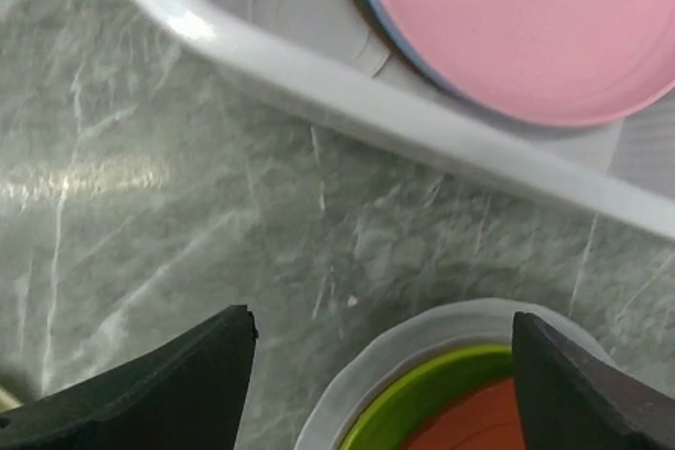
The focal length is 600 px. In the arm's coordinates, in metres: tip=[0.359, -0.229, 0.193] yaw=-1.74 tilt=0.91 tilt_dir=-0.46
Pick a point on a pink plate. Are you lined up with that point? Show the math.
Pink plate: at (558, 3)
Spot straight below the gripper: (281, 279)
Offset right in the image ≈ 0.126 m
Offset up in the image ≈ 0.139 m
Image right, in the arm's axes = (cos(yaw), sin(yaw)) = (cos(-1.74), sin(-1.74)) = (-0.168, -0.986)
Image up, in the arm's axes = (-sin(yaw), cos(yaw)) = (0.986, -0.168)
Move = offset right × image right + offset up × image up = 0.126 × (-0.168, -0.986) + 0.139 × (0.986, -0.168) = (0.116, -0.148) m
Goal = tip + move = (0.359, -0.229) + (0.116, -0.148) = (0.475, -0.377) m
Length of the move = √(0.116² + (-0.148)²) = 0.188 m
Lined up (within 0.02 m)? 0.188 ≥ 0.02, so no
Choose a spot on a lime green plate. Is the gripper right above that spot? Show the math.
Lime green plate: at (444, 379)
Spot straight below the gripper: (281, 279)
Offset right in the image ≈ 0.063 m
Offset up in the image ≈ -0.042 m
Image right, in the arm's axes = (cos(yaw), sin(yaw)) = (cos(-1.74), sin(-1.74)) = (-0.168, -0.986)
Image up, in the arm's axes = (-sin(yaw), cos(yaw)) = (0.986, -0.168)
Move = offset right × image right + offset up × image up = 0.063 × (-0.168, -0.986) + (-0.042) × (0.986, -0.168) = (-0.052, -0.055) m
Goal = tip + move = (0.359, -0.229) + (-0.052, -0.055) = (0.307, -0.284) m
Length of the move = √((-0.052)² + (-0.055)²) = 0.076 m
Lined up (within 0.02 m)? 0.076 ≥ 0.02, so no
